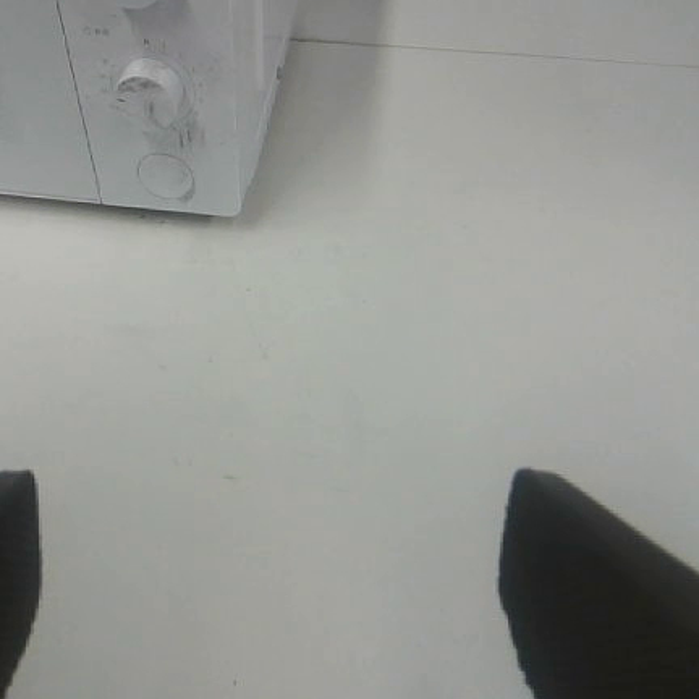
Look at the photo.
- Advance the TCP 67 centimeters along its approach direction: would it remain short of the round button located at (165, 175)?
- no
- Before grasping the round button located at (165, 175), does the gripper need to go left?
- yes
